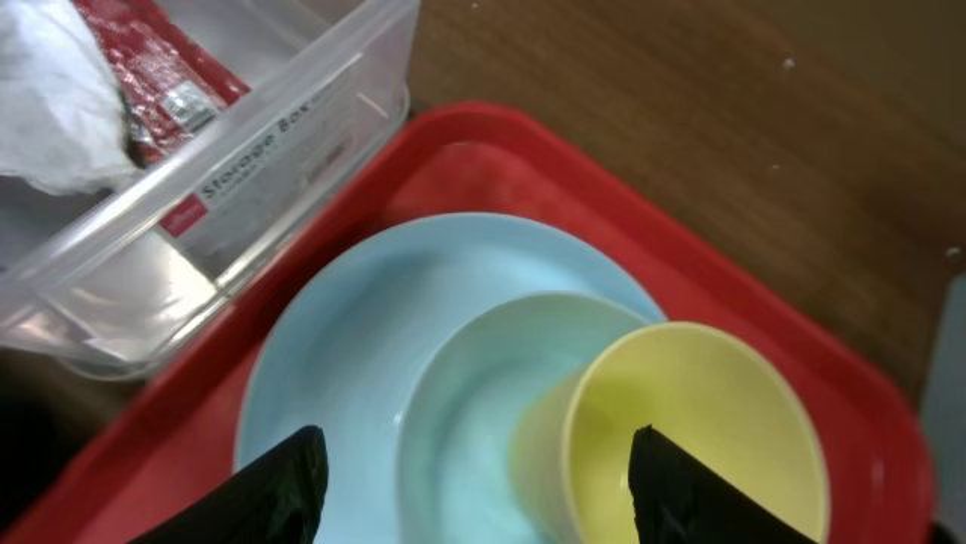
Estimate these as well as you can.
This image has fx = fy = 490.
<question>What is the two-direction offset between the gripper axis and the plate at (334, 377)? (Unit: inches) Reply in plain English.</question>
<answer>Aligning the claw with the plate at (334, 377) in the gripper frame takes 2.3 in to the left and 2.0 in down.</answer>
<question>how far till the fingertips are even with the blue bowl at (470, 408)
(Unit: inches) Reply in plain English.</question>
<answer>Projected onto the approach axis, the distance from the fingertips to the blue bowl at (470, 408) comes to 3.5 in.</answer>
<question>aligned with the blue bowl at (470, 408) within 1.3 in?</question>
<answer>no</answer>
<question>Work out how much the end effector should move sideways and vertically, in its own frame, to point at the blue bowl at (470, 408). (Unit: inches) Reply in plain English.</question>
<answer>To center the blue bowl at (470, 408) on the tool axis, the gripper moves 0.2 in to the left and 2.6 in down.</answer>
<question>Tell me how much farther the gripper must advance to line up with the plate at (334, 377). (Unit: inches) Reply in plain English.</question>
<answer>Counting only the direction the gripper points, the plate at (334, 377) is ahead of the jaw tips by 3.5 in.</answer>
